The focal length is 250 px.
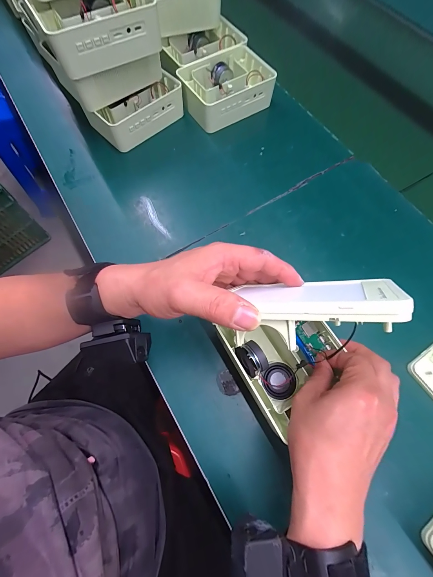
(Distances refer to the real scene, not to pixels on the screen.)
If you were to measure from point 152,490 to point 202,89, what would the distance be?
0.61 metres

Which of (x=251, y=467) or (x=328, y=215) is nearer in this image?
(x=251, y=467)

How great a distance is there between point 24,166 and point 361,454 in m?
1.38

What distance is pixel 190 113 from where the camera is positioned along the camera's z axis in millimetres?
437

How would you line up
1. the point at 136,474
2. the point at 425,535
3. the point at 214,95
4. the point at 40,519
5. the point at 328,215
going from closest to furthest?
the point at 40,519 → the point at 425,535 → the point at 136,474 → the point at 328,215 → the point at 214,95

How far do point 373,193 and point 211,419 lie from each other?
15.64 inches

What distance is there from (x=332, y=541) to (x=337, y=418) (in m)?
0.07

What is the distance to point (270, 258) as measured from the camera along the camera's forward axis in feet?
0.73

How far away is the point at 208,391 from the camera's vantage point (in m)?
0.29

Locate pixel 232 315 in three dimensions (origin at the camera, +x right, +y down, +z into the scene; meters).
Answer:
(0.010, 0.017, 0.161)

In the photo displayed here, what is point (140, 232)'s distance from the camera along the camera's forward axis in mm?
382

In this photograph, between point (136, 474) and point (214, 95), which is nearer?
point (136, 474)

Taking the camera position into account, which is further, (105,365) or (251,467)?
(105,365)

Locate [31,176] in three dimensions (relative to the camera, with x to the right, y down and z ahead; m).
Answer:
(-0.786, -0.473, 1.067)

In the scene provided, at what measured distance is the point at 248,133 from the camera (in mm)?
433

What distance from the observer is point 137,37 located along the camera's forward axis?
32.8 cm

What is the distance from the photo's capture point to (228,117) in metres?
0.42

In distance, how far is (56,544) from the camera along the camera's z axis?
0.21 metres

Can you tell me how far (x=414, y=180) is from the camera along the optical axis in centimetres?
41.6

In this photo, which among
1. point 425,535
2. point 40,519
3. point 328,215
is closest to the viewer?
point 40,519

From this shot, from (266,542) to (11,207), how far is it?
1.25 meters

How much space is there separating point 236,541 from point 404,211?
1.455ft

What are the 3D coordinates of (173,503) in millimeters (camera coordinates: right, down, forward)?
(-65, 328, 384)
